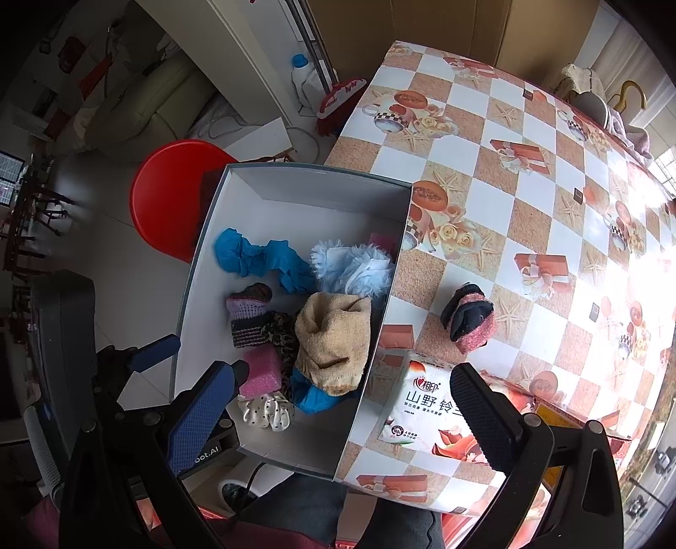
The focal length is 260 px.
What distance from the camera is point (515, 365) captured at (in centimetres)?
26.5

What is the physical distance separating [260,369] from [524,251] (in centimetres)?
34.8

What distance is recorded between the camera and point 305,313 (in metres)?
0.213

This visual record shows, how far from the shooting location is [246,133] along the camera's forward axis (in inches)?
41.41

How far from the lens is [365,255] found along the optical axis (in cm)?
21.2

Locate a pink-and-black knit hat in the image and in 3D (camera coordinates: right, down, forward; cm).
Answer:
(467, 321), at (12.6, 3.3, 23.5)

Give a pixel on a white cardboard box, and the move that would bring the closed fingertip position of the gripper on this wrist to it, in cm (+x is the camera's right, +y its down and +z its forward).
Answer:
(304, 190), offset (-4.3, -15.1, 16.0)

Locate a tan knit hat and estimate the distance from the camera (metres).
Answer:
[334, 334], 0.183 metres

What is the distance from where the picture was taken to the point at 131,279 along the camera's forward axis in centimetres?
112.9

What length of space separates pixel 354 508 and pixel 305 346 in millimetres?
943

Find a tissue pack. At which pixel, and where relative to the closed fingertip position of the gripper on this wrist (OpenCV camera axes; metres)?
[427,406], offset (0.082, 0.076, 0.093)

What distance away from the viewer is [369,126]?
1.081 ft

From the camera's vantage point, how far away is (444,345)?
0.287 metres

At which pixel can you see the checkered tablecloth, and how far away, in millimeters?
(528, 178), 278 millimeters

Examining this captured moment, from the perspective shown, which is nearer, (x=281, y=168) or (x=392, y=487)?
(x=281, y=168)

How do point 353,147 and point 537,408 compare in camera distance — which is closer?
point 537,408

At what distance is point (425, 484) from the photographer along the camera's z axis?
0.859ft

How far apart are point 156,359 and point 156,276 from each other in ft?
3.949

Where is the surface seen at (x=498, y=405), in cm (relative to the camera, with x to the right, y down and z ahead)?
(5.6, 4.1, 7.3)

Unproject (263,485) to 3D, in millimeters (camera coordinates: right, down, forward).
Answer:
(-239, 616, 618)

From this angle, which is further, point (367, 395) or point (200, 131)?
point (200, 131)

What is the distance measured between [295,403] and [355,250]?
153 mm
